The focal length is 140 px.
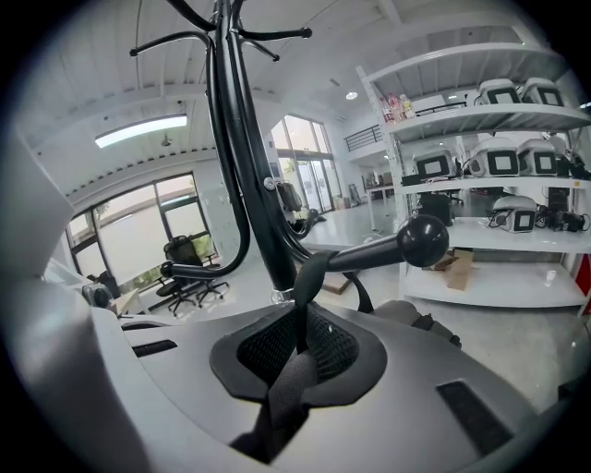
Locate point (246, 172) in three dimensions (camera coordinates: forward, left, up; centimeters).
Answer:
(11.4, 4.9, 5.7)

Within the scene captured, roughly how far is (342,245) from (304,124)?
16.761 feet

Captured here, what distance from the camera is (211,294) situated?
7.251 feet

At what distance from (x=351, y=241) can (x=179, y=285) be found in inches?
131.06

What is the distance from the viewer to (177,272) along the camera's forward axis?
0.127 meters

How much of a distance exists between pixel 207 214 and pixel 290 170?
9.698 feet

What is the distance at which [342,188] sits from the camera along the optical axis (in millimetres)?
5725

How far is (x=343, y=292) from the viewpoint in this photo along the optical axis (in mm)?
1453

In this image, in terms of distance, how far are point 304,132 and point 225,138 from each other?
5880 mm

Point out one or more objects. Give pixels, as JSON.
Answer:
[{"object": "bag", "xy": [300, 377]}, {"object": "ball", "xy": [423, 241]}]

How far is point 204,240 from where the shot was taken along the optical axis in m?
2.694

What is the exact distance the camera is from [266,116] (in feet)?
6.384

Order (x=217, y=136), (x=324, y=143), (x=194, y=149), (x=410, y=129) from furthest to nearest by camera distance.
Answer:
(x=324, y=143)
(x=194, y=149)
(x=410, y=129)
(x=217, y=136)

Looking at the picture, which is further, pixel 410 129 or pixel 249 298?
pixel 249 298

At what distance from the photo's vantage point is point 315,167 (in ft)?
16.501

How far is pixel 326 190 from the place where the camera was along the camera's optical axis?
5.434 metres

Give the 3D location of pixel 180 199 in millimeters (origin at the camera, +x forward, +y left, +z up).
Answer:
(2420, 2597, 789)

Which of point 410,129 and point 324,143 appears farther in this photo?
point 324,143
